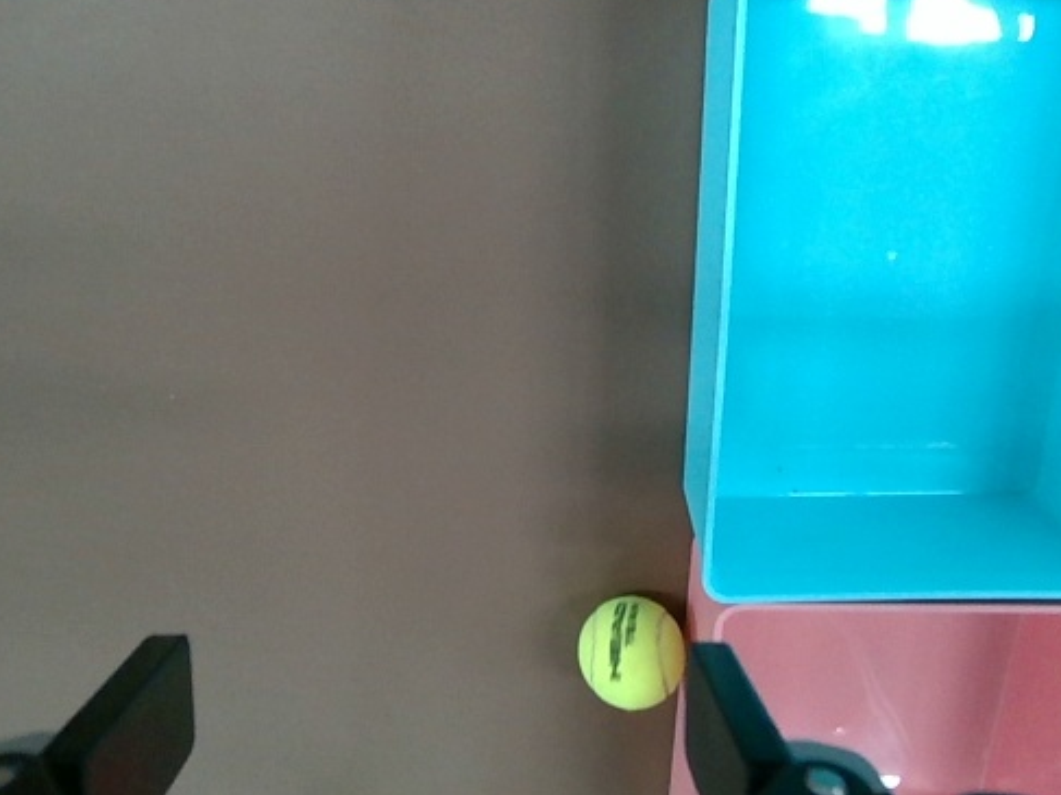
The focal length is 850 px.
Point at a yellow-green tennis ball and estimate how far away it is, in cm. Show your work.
Position in the image: (628, 652)
Endpoints: (630, 595), (630, 711)
Size in the image = 711 - 595 = 116 px
True size: about 7.1 cm
Distance from the camera = focal length * true size / size in the image = 850 * 7.1 / 116 = 52.0 cm
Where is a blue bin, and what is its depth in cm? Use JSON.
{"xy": [933, 264], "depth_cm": 48.6}
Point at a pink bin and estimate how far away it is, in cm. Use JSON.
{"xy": [955, 722], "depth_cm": 57.2}
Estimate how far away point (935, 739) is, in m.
0.58
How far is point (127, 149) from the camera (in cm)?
47.4
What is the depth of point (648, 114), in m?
0.47
